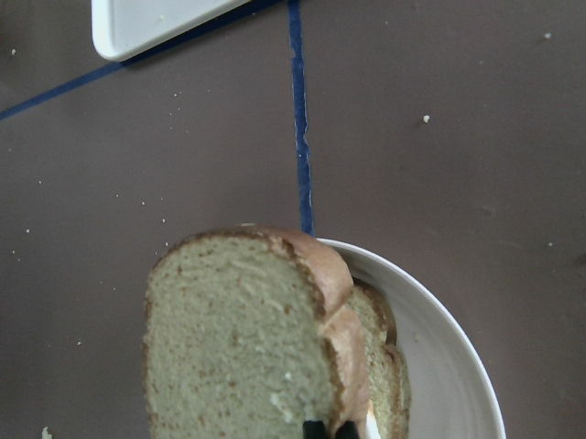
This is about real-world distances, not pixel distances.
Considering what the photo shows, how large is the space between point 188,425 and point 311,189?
0.520 ft

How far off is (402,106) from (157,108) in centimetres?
20.6

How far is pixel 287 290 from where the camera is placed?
0.142 m

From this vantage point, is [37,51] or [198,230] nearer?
[198,230]

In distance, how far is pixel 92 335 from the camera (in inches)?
14.98

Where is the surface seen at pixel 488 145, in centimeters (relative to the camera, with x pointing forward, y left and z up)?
(22.5, -10.3, 3.9)

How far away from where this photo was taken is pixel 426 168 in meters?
0.241

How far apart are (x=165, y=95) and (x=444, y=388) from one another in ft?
0.966

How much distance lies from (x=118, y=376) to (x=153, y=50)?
10.96 inches

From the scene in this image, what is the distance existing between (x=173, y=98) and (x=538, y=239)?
27.9 centimetres

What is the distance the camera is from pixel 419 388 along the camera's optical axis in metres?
0.230

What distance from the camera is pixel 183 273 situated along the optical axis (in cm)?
16.3

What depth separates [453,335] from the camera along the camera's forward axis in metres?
0.211

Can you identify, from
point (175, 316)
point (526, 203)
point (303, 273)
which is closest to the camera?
point (303, 273)

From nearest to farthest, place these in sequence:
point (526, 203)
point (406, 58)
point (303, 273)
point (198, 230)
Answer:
point (303, 273) < point (526, 203) < point (406, 58) < point (198, 230)

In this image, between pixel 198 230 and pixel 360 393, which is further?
pixel 198 230

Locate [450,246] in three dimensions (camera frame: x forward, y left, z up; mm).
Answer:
(232, -86, -16)

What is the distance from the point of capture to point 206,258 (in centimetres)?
15.7

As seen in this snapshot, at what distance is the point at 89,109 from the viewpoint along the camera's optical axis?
398mm

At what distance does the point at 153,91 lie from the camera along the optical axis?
0.356m

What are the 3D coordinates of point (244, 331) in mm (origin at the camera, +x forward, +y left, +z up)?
(152, 18, -41)

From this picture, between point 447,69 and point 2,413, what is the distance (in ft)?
1.757

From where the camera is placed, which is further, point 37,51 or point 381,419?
point 37,51
